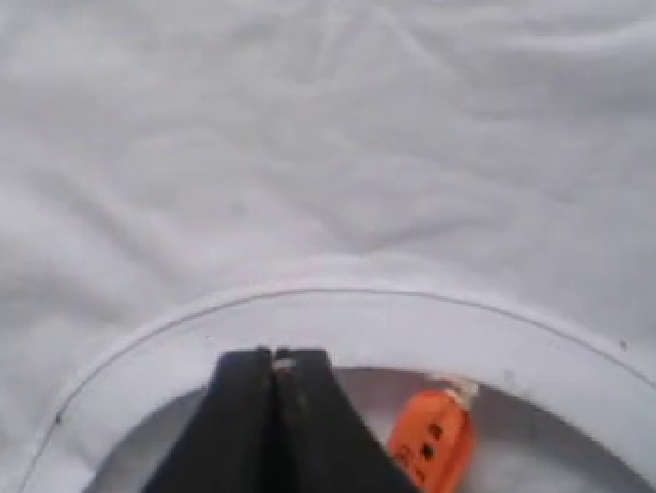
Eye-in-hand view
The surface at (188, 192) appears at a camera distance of 9 inches.
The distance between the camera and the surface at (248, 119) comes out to 9 inches.
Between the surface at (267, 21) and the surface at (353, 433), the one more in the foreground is the surface at (353, 433).
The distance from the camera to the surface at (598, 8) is 8 inches.
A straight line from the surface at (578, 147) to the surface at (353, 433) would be 5 inches long.
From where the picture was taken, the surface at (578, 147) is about 8 inches away.
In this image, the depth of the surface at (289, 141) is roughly 9 inches.
